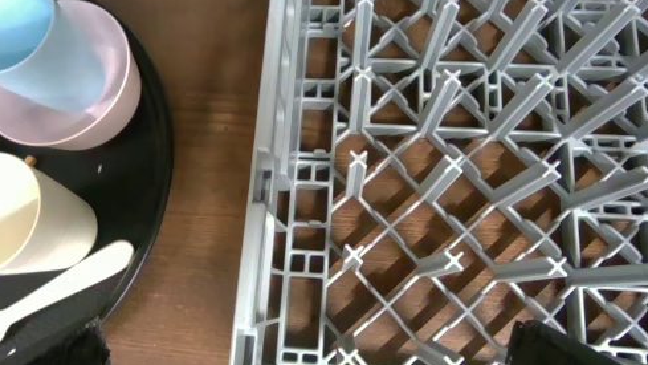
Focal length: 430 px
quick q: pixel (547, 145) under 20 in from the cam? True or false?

true

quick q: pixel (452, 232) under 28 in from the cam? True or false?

true

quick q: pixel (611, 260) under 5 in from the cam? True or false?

false

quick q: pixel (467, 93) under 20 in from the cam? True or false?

true

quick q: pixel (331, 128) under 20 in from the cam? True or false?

true

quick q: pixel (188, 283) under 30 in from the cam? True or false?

true

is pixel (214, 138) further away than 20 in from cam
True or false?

false

